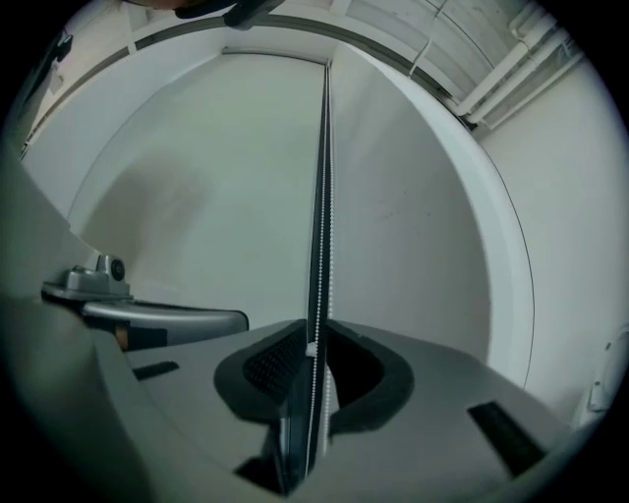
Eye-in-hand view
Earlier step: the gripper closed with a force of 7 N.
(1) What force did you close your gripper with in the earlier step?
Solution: I closed my gripper with a force of 7 N.
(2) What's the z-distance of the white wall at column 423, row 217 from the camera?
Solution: 86 mm
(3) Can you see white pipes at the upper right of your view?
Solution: Yes, near the ceiling
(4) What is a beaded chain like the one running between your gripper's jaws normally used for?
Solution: Pulling to work a blind
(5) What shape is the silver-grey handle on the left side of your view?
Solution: It is a long, narrow bar with a rounded end.
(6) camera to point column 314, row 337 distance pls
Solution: 220 mm
